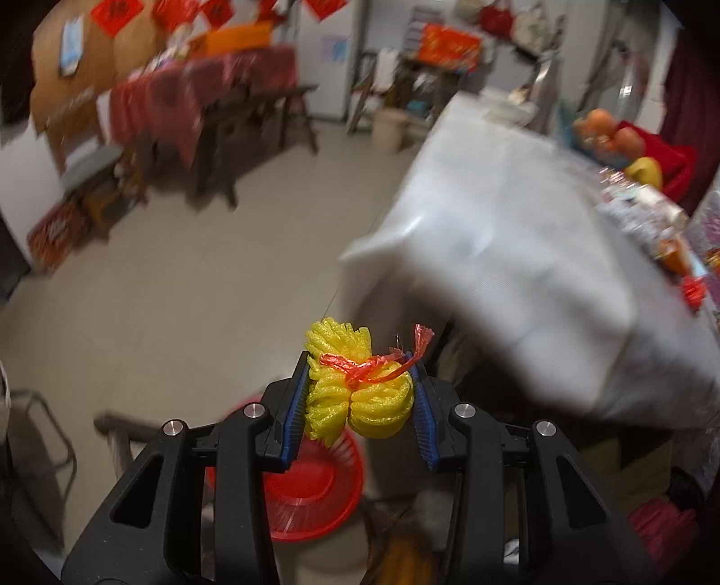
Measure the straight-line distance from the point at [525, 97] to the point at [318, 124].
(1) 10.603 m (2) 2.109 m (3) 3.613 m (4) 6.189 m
2
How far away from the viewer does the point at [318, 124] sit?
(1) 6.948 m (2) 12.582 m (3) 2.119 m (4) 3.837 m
3
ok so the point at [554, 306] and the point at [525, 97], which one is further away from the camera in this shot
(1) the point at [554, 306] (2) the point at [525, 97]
2
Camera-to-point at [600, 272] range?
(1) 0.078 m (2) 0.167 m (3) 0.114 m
2
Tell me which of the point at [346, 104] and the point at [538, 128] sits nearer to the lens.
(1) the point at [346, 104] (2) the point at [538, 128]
2
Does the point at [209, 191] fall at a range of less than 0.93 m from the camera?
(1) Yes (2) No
2
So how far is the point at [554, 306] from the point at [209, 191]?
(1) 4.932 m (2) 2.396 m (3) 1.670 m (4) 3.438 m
3
